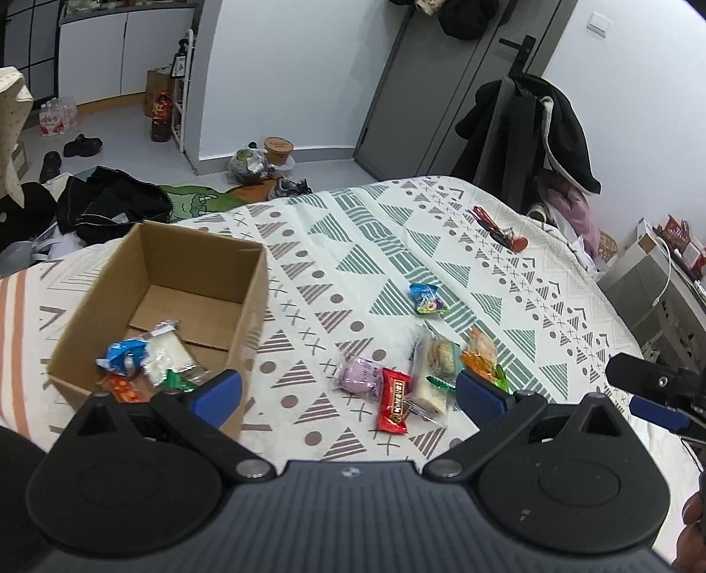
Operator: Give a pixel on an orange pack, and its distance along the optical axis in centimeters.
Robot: x=480, y=352, 36.0 centimeters
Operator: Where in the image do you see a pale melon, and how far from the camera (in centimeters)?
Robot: I don't see a pale melon.
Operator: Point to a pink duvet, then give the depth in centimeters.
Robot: I can't answer that: there isn't a pink duvet in the photo.
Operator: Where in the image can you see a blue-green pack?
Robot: x=426, y=299
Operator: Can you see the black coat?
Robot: Yes
